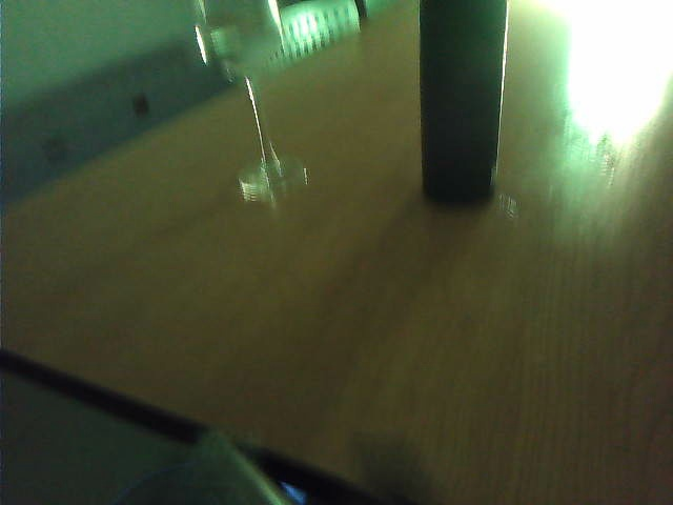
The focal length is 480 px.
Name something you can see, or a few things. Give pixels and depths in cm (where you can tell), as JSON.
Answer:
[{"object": "glass", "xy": [272, 178]}, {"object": "thermos", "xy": [460, 104], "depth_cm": 37.3}]

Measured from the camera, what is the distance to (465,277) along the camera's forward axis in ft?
1.11

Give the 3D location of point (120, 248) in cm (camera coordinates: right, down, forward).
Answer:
(-20.6, -0.2, 44.6)

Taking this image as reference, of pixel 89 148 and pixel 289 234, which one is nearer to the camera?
pixel 289 234

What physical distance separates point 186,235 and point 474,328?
0.28 metres

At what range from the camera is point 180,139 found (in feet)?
2.21

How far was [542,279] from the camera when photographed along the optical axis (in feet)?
1.06

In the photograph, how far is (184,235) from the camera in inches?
17.67

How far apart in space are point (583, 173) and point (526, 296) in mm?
179

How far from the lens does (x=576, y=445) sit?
0.23 metres

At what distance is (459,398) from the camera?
25.6 centimetres

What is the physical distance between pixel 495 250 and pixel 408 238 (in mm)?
69

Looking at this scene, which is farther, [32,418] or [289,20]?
[289,20]

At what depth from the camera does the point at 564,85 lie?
24.10 inches

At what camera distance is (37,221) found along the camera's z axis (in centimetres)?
52.6

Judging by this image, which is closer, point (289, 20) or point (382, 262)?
point (382, 262)

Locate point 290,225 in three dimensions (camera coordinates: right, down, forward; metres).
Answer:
(-0.047, -0.023, 0.434)
